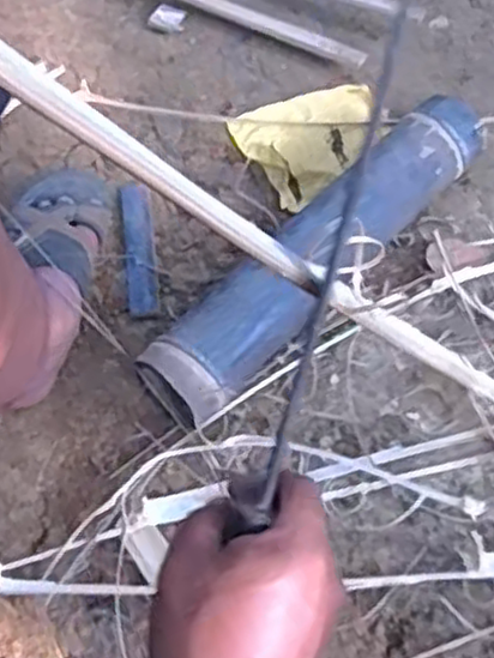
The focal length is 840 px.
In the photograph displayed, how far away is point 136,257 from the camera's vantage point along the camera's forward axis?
0.935 m

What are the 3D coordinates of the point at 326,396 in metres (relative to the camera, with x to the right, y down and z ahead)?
(0.082, 0.069, 0.885)

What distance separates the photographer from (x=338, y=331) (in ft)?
2.976

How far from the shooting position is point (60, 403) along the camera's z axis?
0.872 m

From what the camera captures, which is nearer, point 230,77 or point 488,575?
point 488,575

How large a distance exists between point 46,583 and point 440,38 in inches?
33.15

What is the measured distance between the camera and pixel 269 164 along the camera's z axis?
1.013 metres

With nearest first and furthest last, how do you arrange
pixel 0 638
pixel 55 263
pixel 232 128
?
pixel 0 638 → pixel 55 263 → pixel 232 128

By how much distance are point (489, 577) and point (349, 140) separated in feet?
1.714

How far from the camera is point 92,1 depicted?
3.675ft

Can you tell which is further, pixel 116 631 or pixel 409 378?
pixel 409 378

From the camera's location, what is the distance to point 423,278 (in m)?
0.943

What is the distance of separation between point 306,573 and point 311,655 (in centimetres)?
3.4

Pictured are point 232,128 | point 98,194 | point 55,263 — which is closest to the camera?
point 55,263

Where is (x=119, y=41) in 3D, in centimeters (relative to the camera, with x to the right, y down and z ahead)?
(-17.1, -38.7, 109.5)

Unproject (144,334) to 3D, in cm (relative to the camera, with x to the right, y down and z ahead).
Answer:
(-11.1, 0.6, 90.7)

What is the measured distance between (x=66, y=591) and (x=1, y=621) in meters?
0.066

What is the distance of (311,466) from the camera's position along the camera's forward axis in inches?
33.29

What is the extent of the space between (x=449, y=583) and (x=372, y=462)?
0.423 feet

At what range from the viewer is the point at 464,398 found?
896 millimetres

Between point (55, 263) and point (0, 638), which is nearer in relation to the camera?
point (0, 638)

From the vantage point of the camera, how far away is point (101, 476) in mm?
840

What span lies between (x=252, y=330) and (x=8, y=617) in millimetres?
349
